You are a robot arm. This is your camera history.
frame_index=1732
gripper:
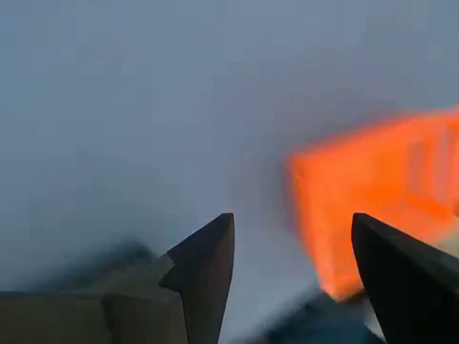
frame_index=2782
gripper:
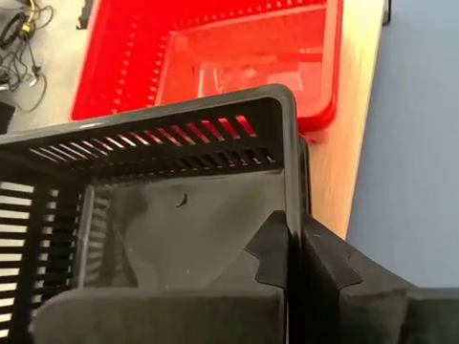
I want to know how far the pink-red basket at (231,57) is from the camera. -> 24.3 cm.
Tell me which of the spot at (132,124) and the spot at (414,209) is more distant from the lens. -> The spot at (414,209).
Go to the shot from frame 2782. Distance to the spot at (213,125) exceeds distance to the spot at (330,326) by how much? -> 7.0 cm.
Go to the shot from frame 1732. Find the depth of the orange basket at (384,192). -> 30.8 cm.
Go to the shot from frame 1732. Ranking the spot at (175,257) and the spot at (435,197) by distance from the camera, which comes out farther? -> The spot at (435,197).
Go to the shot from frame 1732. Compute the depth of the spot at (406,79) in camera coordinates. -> 28.2 cm.
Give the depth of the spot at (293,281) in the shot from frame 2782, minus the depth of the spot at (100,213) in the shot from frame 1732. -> -13.0 cm.
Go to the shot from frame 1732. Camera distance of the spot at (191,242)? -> 8.1 cm.
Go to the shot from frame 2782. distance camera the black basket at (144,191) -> 18.6 cm.
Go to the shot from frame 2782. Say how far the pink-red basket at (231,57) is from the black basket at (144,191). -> 12.6 cm.
